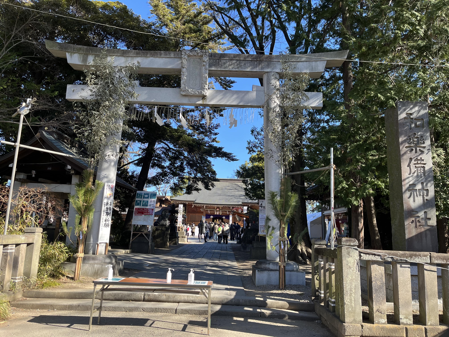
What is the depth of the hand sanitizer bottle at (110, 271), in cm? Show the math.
Endpoints: (111, 264), (109, 280)
Real size ≈ 23.1 cm
Apparent size = √((111 - 109)² + (280 - 264)²) = 16 px
Focal length ≈ 320 px
Depth = focal length · real size / apparent size = 320 · 23.1 / 16 = 462.0 cm
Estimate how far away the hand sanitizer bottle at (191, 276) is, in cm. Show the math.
Endpoints: (191, 268), (191, 284)
Real size ≈ 23.6 cm
Apparent size = 284 - 268 = 16 px
Depth = focal length · real size / apparent size = 320 · 23.6 / 16 = 472.0 cm
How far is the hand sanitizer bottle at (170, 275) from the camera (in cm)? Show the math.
Endpoints: (170, 268), (167, 283)
Real size ≈ 22.8 cm
Apparent size = √((170 - 167)² + (283 - 268)²) = 15 px
Depth = focal length · real size / apparent size = 320 · 22.8 / 15 = 486.4 cm
